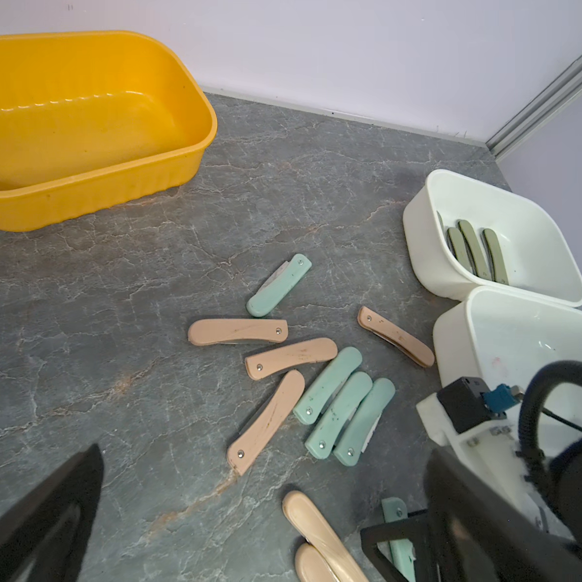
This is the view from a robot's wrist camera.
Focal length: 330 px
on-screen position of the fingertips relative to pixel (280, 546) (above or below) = above
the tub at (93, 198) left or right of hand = left
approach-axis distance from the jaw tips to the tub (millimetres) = 239
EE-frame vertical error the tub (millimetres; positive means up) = +18
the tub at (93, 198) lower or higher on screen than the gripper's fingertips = higher
